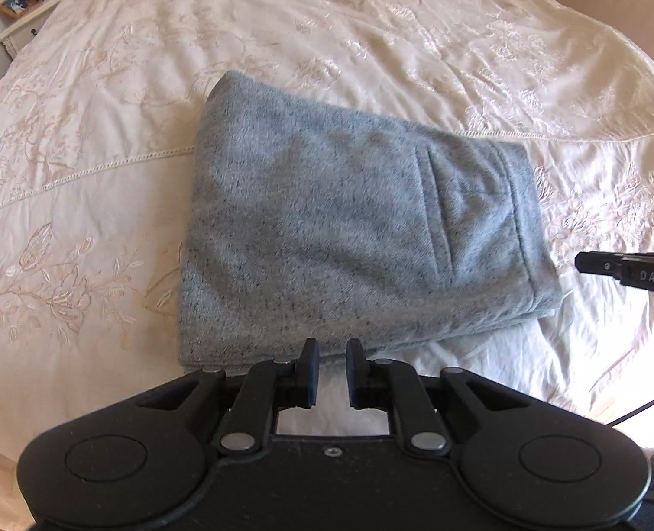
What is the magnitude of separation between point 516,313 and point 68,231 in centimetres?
39.5

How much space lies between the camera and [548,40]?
1.490ft

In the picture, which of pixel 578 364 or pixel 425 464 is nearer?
pixel 425 464

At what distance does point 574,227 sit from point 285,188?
0.311 meters

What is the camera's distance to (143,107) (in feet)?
0.918

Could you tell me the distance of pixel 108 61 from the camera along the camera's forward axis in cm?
31.7

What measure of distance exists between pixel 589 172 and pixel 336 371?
16.18 inches

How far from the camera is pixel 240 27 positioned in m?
0.348

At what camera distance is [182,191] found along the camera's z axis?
0.828 ft

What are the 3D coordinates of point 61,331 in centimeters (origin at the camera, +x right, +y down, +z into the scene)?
(-22.2, 5.3, 19.8)

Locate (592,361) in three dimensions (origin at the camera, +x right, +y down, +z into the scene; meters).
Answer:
(0.266, 0.095, 0.234)

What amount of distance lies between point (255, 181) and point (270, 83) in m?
0.148

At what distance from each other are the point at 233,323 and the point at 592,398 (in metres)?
0.339

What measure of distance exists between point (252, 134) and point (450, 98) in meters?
0.236

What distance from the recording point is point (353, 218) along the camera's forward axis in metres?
0.232

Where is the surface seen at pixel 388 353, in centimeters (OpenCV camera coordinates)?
(4.3, 6.2, 22.0)

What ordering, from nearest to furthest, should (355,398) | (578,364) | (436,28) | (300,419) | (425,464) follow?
(425,464), (355,398), (300,419), (578,364), (436,28)

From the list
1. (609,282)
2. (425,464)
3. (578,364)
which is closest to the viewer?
(425,464)

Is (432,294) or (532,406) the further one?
(432,294)

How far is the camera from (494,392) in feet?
0.258

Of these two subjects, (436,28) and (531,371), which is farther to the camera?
(436,28)

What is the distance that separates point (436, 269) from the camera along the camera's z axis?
0.736 feet

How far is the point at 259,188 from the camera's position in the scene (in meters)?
0.233
